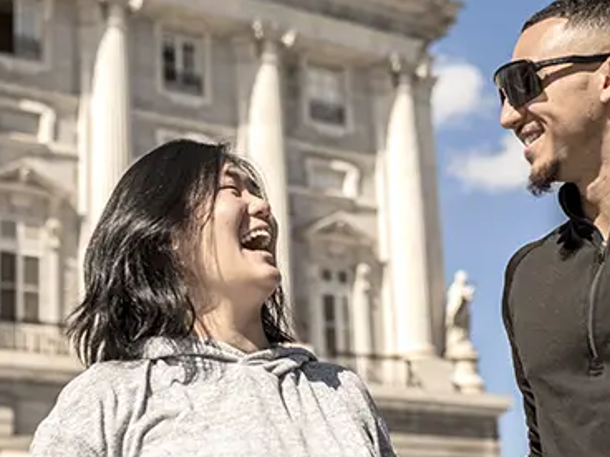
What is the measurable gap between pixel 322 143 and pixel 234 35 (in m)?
3.09

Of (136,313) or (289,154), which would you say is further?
(289,154)

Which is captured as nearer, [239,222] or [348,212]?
[239,222]

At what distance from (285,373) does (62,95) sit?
1066 inches

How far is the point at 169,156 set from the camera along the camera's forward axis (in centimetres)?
302

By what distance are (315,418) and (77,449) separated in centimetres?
45

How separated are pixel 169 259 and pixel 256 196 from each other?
9.1 inches

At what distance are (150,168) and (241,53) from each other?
29.1m

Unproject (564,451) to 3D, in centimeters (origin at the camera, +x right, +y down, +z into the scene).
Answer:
(50, 43, 288)

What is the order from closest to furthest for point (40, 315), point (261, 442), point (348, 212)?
point (261, 442) < point (40, 315) < point (348, 212)

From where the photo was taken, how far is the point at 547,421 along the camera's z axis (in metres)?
2.96

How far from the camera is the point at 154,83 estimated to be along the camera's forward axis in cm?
3063

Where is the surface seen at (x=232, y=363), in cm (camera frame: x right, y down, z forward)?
(-14, 25, 283)

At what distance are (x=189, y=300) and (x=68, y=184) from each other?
86.1ft

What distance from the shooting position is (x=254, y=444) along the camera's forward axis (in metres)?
2.64

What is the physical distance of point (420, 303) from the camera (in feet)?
106

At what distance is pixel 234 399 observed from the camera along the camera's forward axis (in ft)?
8.99

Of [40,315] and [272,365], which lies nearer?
[272,365]

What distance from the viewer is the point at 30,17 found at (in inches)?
1159

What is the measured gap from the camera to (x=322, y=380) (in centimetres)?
295

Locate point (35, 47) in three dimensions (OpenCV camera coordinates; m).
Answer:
(-5.24, -3.53, 29.35)

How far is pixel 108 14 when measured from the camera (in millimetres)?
29779

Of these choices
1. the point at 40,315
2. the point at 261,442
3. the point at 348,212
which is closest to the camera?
the point at 261,442
